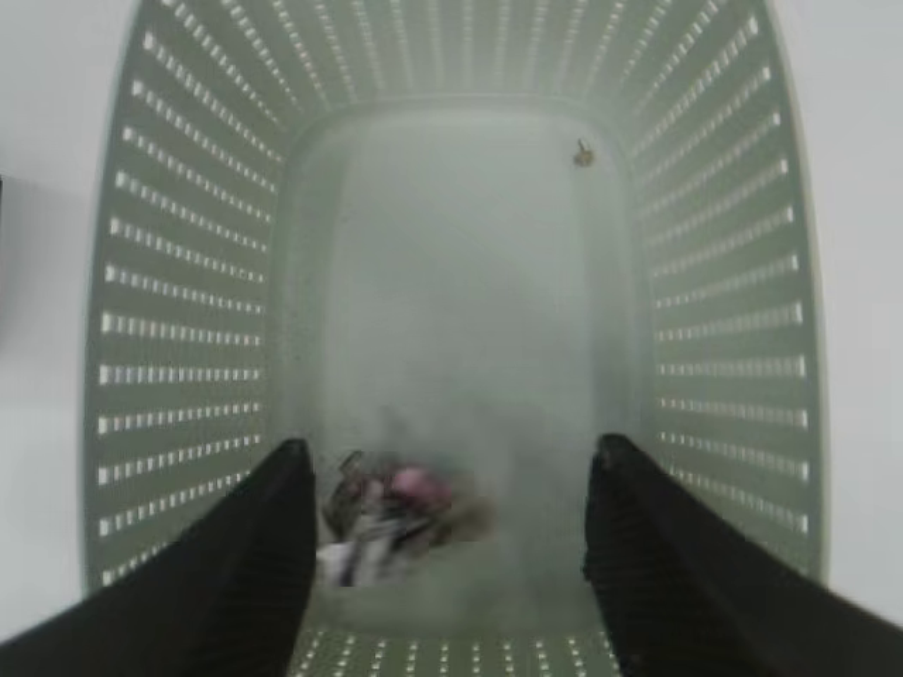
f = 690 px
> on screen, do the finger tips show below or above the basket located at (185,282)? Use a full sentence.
The finger tips appear below the basket located at (185,282) in the image.
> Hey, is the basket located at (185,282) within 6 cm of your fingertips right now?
no
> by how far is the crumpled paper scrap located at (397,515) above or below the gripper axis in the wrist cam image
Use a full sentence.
The up/down offset of the crumpled paper scrap located at (397,515) from the tool axis, in the tool frame, is 7.5 cm down.
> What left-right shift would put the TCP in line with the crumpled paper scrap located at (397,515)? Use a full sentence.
To be in line with the crumpled paper scrap located at (397,515), the fingertips should slide 1.5 cm left.
